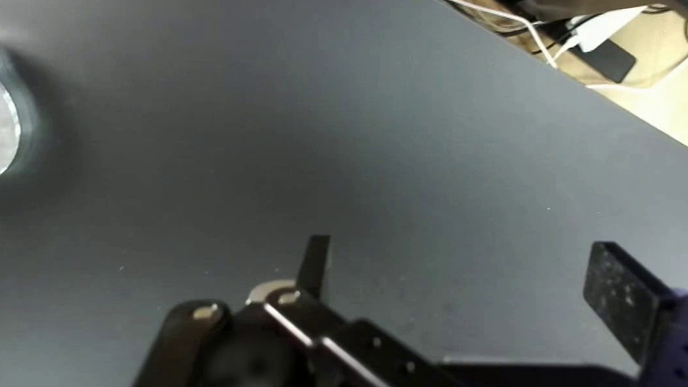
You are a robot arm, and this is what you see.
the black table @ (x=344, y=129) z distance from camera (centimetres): 51.1
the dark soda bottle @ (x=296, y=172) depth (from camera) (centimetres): dark soda bottle not found
